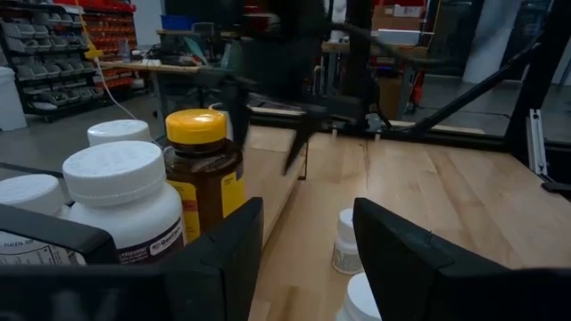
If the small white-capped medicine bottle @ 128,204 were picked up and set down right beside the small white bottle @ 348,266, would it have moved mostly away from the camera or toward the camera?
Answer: away from the camera
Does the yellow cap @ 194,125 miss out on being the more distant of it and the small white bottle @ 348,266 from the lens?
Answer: yes
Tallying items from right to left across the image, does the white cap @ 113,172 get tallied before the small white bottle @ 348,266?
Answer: no
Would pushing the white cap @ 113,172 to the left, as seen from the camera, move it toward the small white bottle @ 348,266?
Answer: no
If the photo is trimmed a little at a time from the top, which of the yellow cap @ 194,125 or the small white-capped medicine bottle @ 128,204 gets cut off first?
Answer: the yellow cap
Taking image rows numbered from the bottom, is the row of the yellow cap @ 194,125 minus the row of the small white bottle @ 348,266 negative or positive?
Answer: positive
